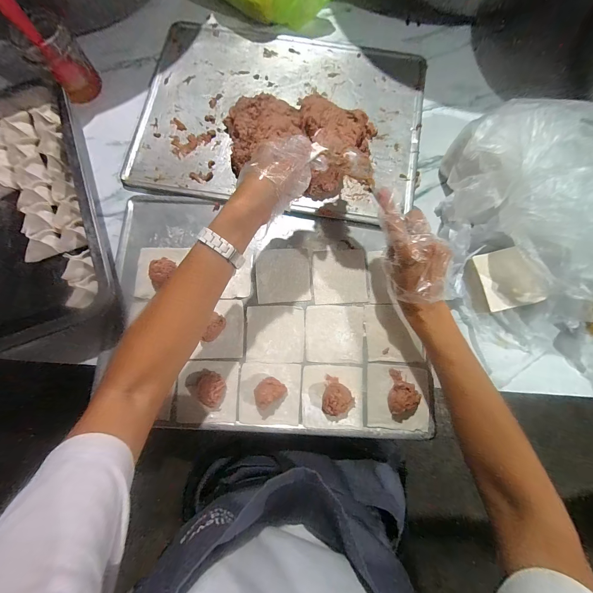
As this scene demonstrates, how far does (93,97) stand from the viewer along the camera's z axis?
0.45 m

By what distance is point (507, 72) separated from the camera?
0.47 meters

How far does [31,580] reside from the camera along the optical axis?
135mm

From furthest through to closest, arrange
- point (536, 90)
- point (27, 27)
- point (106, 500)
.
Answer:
point (536, 90)
point (27, 27)
point (106, 500)

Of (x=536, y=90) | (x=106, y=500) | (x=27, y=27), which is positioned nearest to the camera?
(x=106, y=500)

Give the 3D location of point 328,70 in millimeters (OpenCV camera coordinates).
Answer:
(55, -391, 465)

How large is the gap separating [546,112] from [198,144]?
1.491 feet

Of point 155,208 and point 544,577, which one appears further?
point 155,208

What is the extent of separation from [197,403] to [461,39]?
0.74m

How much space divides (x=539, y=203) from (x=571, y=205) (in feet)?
0.08

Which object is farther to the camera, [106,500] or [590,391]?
[590,391]

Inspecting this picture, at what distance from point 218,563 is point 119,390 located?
0.515ft

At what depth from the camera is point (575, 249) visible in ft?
0.96

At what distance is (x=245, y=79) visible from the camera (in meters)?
0.46

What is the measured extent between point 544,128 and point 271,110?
330 millimetres

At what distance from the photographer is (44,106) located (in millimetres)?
410

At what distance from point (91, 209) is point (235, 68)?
338 mm

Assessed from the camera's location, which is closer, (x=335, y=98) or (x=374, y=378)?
(x=374, y=378)

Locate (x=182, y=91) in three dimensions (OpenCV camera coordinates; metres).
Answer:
(-0.191, -0.346, 0.453)

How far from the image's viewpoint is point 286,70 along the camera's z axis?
0.46m

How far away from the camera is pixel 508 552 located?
0.24 metres

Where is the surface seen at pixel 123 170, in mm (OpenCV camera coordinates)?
(-271, -197, 423)

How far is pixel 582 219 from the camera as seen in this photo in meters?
0.27
